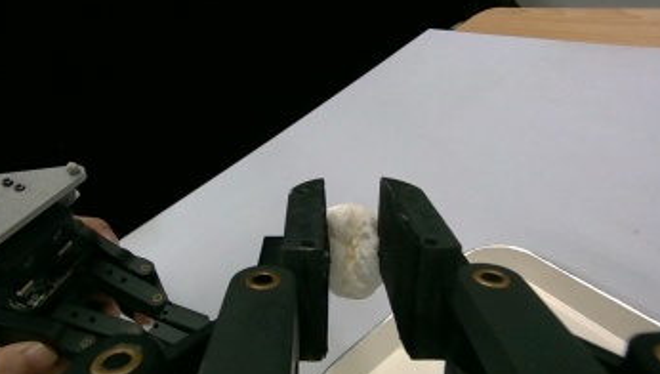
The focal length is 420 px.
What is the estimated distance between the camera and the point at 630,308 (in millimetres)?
185

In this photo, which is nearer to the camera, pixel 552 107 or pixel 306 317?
pixel 306 317

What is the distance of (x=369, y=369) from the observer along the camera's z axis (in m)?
0.232

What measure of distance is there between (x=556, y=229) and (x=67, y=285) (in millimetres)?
284

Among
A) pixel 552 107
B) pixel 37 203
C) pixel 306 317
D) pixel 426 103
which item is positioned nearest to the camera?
pixel 306 317

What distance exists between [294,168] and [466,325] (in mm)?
389

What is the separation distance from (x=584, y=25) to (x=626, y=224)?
29.7cm

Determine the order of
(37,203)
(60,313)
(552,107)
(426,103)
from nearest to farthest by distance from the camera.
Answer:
(37,203)
(60,313)
(552,107)
(426,103)

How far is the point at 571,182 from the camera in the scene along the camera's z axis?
0.903 ft

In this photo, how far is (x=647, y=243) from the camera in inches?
8.79

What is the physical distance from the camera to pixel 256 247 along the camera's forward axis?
37.0 cm

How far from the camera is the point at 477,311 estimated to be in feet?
0.206

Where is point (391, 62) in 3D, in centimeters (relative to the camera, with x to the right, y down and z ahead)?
(8.2, -16.6, 55.3)

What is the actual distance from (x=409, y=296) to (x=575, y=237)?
0.208 metres

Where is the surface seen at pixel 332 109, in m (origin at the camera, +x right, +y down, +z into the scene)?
(0.003, -0.096, 0.518)

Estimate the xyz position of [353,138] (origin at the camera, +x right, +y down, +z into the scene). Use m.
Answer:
(0.025, -0.052, 0.444)

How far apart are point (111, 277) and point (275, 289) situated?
0.666 feet

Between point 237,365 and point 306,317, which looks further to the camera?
point 306,317

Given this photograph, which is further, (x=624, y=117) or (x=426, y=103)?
(x=426, y=103)

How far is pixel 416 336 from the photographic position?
0.079 meters

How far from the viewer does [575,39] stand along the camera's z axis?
42.9 centimetres

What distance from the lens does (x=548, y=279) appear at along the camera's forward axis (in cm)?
22.0

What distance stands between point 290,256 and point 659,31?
0.461 metres
